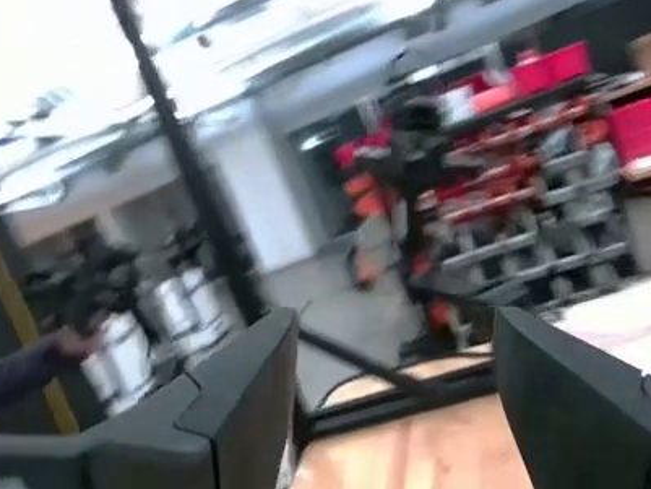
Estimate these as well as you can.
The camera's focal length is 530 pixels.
(1) How far is the spot at pixel x=559, y=134 from me, looking through this camera?
Solution: 7.1 feet
(2) how far between the spot at pixel x=396, y=335 and the spot at pixel x=559, y=143
Solution: 6.1 feet
(3) Could you estimate how much farther the spot at pixel x=138, y=156 is from the camera than the spot at pixel x=396, y=335?
Solution: 5.2 feet
